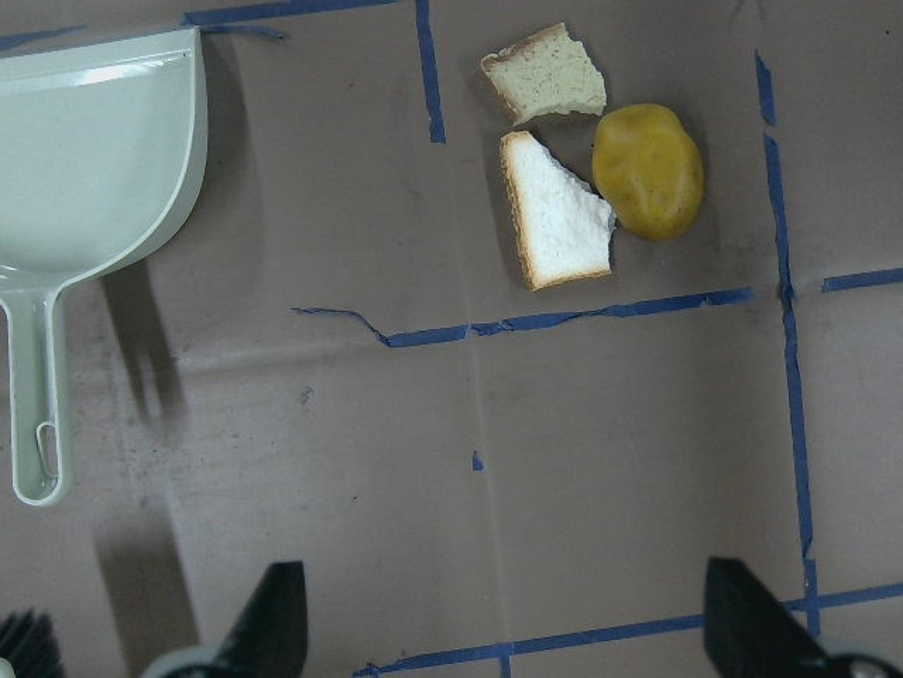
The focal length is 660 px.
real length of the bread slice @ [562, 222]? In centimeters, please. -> 8.8 cm
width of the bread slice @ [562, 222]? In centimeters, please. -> 6.1 cm
